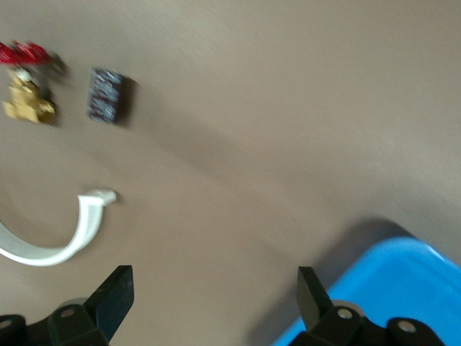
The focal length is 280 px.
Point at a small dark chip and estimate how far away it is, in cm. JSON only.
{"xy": [106, 94], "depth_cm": 25.2}
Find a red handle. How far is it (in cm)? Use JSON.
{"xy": [26, 54], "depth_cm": 24.9}
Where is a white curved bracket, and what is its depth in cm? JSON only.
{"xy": [88, 223], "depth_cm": 29.7}
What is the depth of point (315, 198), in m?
0.274
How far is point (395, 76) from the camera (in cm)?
23.8
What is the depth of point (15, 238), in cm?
33.9
